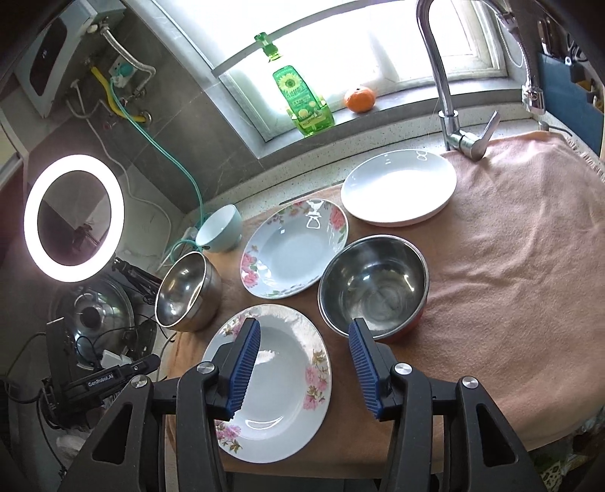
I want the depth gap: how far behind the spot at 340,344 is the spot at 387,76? The gap is 18.1 centimetres.
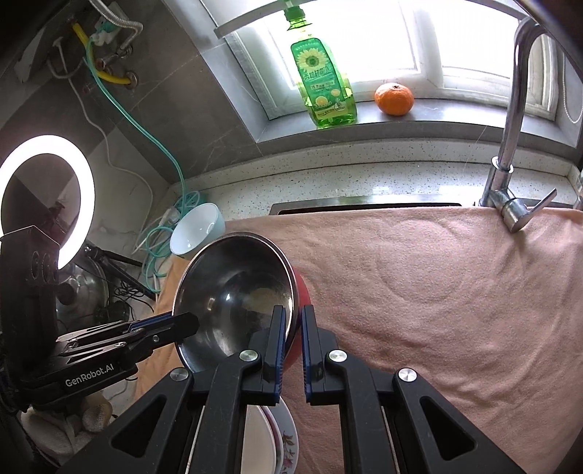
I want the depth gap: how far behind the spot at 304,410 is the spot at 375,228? The gap is 8.4 centimetres.
